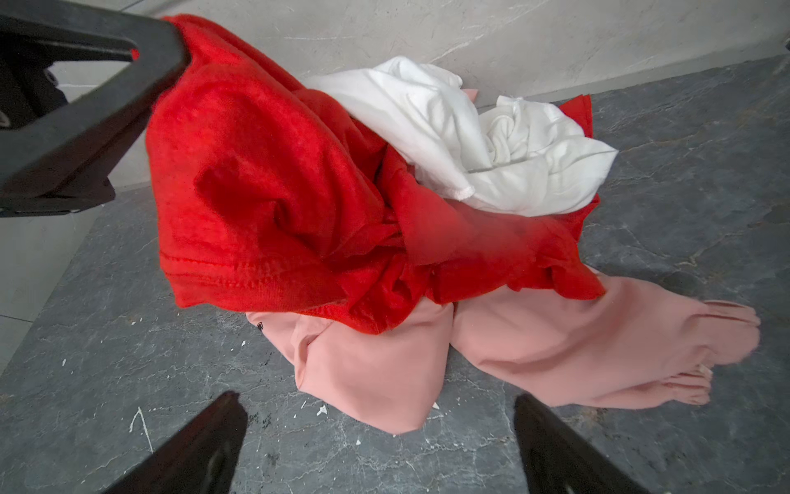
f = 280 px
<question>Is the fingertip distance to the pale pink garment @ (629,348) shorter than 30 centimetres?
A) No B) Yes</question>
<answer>B) Yes</answer>
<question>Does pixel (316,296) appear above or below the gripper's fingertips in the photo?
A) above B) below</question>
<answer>A) above</answer>
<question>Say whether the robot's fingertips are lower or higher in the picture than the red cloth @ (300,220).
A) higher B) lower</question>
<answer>B) lower</answer>
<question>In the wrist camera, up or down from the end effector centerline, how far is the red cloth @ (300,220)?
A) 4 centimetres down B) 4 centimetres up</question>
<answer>B) 4 centimetres up</answer>
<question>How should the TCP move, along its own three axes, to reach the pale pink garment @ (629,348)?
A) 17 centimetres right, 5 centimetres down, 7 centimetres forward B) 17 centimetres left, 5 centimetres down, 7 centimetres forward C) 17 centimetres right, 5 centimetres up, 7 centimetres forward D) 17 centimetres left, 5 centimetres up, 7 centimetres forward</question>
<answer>A) 17 centimetres right, 5 centimetres down, 7 centimetres forward</answer>
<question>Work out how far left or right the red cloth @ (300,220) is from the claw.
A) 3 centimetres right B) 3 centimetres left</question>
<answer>B) 3 centimetres left</answer>
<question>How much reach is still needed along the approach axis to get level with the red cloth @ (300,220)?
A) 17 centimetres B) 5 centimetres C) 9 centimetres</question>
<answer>B) 5 centimetres</answer>
